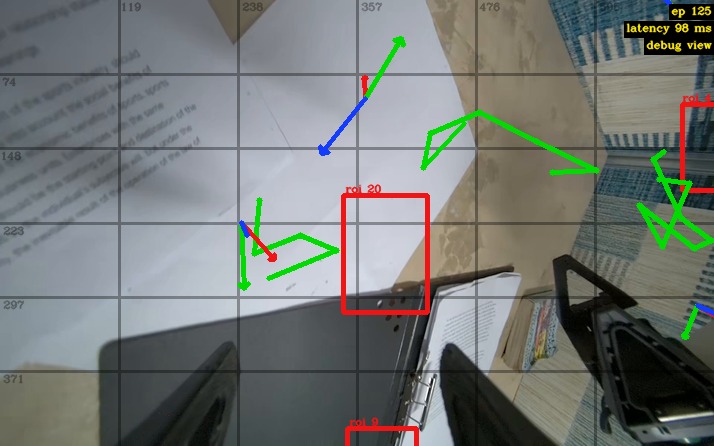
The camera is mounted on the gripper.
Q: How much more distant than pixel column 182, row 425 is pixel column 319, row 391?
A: Around 6.1 in
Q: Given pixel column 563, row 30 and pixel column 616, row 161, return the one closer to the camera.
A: Pixel column 563, row 30
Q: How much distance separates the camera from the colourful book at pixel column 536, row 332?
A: Around 19.7 in
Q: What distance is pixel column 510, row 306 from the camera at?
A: Around 17.1 in
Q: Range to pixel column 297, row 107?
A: Around 6.0 in
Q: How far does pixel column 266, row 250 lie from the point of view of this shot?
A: Around 6.3 in
